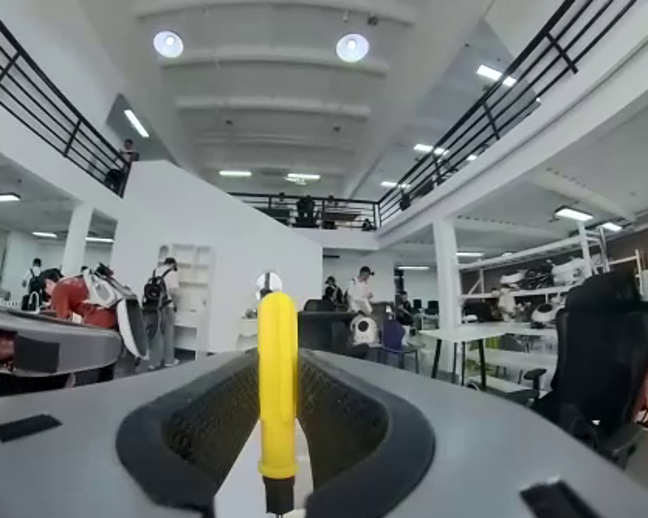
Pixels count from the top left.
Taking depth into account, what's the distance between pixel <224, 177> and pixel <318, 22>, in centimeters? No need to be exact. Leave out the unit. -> 667
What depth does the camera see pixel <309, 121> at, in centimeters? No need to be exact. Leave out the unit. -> 625
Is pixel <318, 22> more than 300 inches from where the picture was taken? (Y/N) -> N
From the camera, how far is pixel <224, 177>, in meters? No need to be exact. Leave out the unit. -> 8.48
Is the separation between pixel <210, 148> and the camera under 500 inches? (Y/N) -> Y
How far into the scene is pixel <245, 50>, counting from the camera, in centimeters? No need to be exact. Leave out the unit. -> 386
